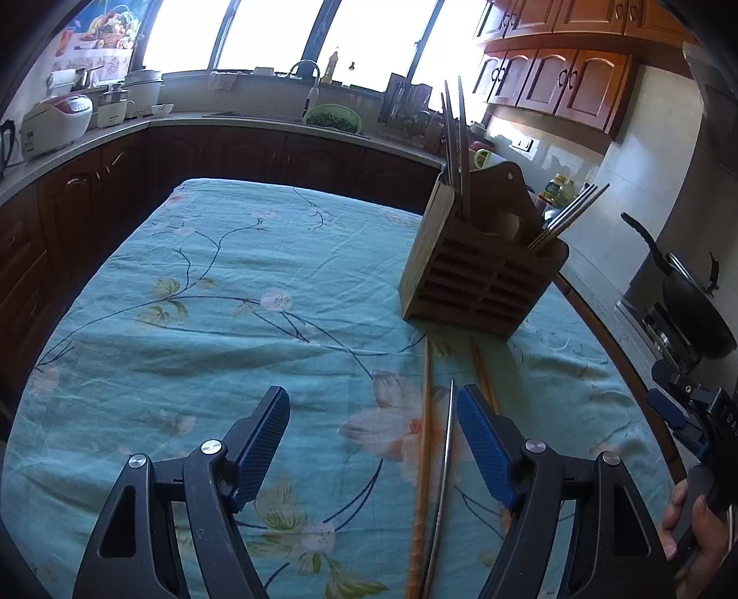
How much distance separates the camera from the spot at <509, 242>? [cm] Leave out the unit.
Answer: 27.9
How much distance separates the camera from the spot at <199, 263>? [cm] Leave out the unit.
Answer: 30.5
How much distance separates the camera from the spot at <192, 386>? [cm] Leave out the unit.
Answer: 19.8
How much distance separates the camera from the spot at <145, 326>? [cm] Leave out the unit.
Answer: 21.9
